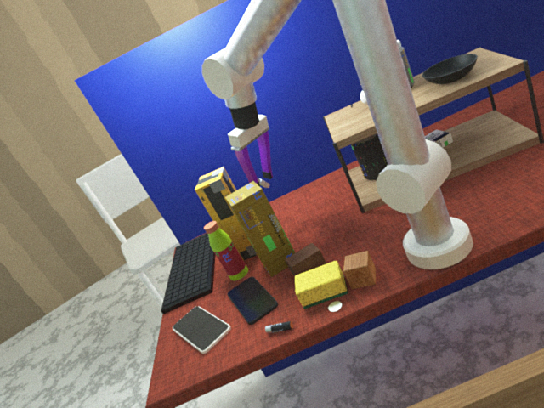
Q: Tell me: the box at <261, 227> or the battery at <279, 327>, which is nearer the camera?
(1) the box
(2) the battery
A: 2
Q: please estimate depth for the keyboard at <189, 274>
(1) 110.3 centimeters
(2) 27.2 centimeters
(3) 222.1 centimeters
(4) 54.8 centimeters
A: 1
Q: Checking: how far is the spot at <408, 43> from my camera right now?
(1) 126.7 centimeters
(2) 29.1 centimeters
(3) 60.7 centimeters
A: 1
